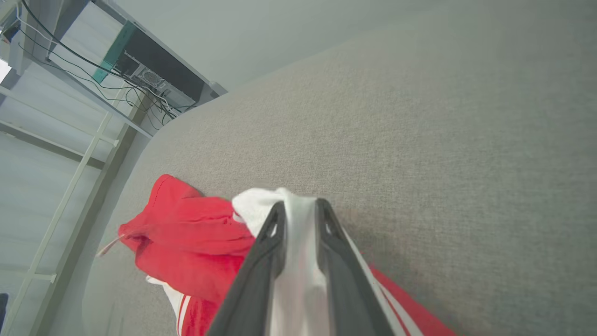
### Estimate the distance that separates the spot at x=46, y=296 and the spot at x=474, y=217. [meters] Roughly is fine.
2.65 m

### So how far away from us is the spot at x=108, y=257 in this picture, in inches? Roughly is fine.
16 in

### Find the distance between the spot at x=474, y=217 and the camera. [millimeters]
118 mm

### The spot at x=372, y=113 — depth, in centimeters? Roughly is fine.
18 cm

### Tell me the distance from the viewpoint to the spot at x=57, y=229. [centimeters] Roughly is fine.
177 cm

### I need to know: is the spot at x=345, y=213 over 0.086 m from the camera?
yes

